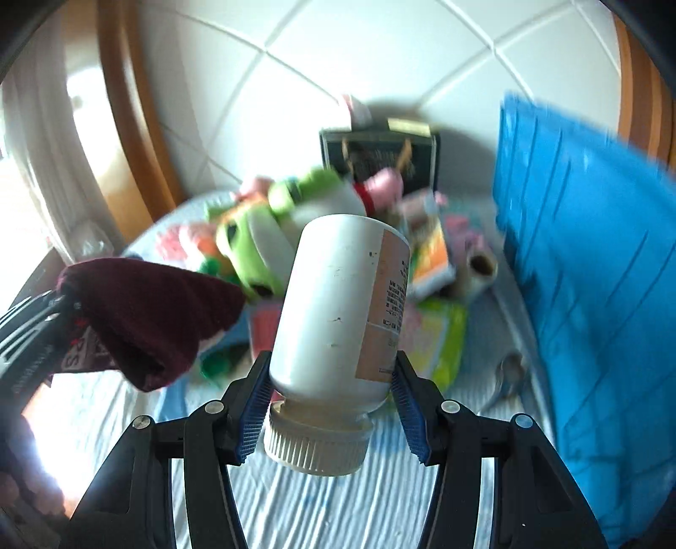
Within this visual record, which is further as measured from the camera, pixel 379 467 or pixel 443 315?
pixel 443 315

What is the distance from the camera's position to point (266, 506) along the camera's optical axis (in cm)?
20.1

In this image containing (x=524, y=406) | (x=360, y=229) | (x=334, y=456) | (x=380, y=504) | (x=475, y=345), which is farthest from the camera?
(x=475, y=345)

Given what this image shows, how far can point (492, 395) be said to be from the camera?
0.26m

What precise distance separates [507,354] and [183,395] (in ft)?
1.45

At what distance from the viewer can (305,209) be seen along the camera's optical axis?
324 millimetres

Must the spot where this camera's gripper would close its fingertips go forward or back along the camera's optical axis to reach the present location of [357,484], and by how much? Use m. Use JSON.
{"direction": "forward", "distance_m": 0.087}

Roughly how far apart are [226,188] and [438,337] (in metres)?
0.81

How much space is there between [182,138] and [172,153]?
6.8 cm

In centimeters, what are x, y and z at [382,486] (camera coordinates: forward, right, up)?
(21.1, 5.0, -20.9)

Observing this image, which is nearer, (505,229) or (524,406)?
(524,406)

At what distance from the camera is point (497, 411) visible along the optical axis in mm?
245

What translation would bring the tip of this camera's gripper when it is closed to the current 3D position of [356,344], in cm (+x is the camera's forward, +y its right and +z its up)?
(-4.1, 0.7, 1.7)

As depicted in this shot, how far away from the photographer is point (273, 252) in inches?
12.49

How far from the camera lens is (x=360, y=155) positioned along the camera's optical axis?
53.9 cm

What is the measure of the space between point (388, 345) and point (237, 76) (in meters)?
0.81

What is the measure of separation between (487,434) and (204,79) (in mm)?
931

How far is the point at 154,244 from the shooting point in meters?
0.61

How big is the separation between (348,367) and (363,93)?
2.240 feet

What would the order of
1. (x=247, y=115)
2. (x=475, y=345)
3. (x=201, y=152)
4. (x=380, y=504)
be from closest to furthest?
(x=380, y=504) < (x=475, y=345) < (x=247, y=115) < (x=201, y=152)

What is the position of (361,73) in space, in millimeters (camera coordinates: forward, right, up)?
(487, 67, 529)

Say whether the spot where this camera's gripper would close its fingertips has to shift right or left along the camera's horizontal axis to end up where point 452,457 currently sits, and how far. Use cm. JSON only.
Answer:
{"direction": "right", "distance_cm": 3.0}

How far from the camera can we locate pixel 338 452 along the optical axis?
0.08 m

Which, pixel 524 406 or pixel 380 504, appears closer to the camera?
pixel 380 504

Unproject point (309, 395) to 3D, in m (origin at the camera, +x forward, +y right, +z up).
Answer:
(0.084, -0.008, -0.037)

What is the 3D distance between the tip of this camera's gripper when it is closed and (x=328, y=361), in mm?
45

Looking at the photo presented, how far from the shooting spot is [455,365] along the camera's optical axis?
26.6 cm
